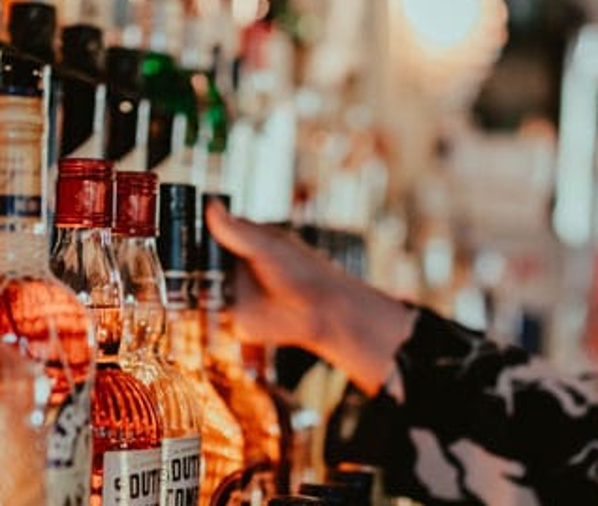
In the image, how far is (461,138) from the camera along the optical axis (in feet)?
18.0

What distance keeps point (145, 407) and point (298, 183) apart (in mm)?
1287

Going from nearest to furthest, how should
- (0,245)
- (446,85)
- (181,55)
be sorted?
(0,245), (181,55), (446,85)

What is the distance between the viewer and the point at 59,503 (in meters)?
0.77

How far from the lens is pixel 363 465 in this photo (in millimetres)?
1721

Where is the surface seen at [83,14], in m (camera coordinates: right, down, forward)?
(-0.21, -0.23, 1.56)

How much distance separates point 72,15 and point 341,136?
3.96ft

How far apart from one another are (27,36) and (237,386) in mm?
320

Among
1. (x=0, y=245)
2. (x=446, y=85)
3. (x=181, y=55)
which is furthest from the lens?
(x=446, y=85)

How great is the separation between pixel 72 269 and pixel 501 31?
12.9 feet

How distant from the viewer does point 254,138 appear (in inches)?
72.5

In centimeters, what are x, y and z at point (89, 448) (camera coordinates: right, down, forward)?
(-11, 10, 81)

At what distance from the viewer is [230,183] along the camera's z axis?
1.74 metres

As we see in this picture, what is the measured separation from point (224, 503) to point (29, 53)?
341 millimetres

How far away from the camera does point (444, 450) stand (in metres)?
1.75

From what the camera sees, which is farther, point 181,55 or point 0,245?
point 181,55

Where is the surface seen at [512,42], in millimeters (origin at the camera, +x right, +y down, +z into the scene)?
(902, -895, 6973)

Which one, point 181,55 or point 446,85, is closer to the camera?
point 181,55

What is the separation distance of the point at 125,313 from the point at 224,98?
605mm

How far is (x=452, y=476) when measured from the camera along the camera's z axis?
5.76 ft

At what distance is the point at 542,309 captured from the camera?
5.33 metres

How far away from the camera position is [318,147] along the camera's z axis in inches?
97.0
